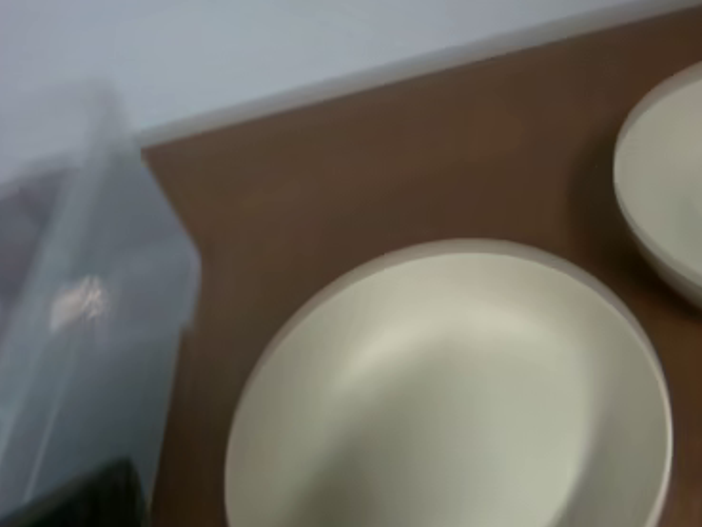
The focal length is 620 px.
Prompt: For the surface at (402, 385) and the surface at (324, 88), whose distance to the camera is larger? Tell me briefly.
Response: The surface at (324, 88) is further away.

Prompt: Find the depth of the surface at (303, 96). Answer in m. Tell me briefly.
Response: About 0.585 metres from the camera.

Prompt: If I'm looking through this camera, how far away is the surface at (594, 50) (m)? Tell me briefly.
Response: Maybe 0.495 metres.

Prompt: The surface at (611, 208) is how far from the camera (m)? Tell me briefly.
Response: Close to 0.379 metres.

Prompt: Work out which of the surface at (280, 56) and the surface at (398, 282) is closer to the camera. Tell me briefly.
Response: The surface at (398, 282) sits closer.

